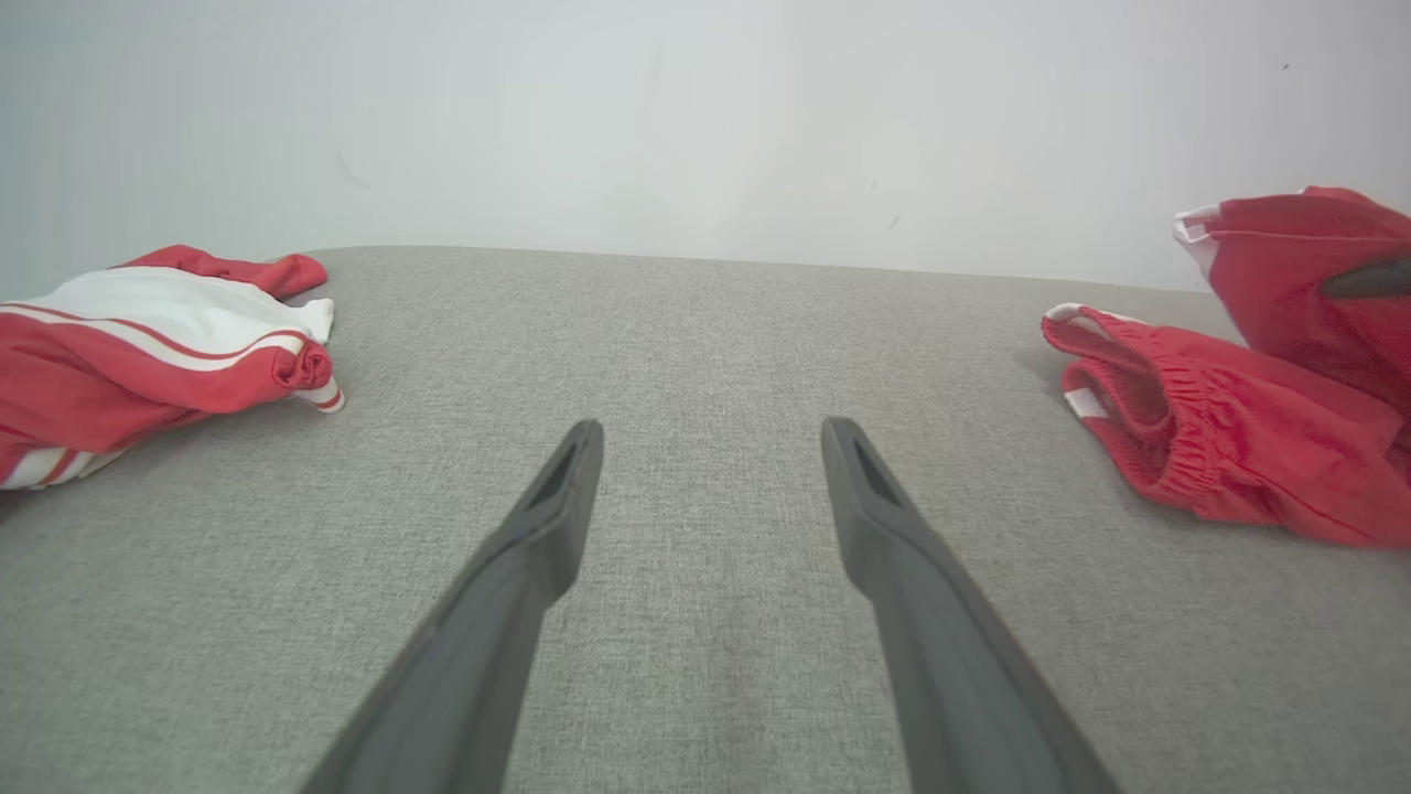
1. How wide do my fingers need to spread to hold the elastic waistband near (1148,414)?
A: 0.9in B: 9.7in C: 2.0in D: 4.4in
C
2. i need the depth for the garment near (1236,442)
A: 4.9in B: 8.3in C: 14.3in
B
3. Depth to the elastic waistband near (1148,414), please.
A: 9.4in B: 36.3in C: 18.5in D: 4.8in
A
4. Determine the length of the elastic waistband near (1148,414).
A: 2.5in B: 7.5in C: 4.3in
C
